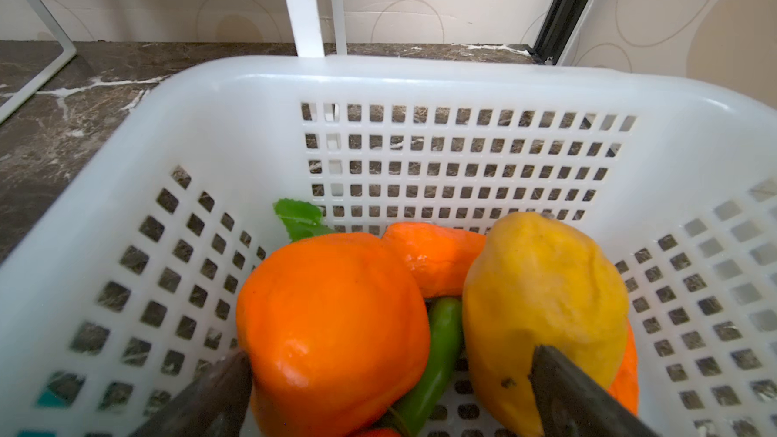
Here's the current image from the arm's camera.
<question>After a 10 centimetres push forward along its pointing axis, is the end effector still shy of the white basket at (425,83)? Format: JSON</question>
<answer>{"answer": false}</answer>
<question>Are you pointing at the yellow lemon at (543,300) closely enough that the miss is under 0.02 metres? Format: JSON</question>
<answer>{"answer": false}</answer>
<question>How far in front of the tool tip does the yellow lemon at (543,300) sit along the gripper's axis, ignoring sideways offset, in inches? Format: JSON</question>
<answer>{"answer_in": 0.4}</answer>
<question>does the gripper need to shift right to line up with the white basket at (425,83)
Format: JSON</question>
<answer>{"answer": true}</answer>
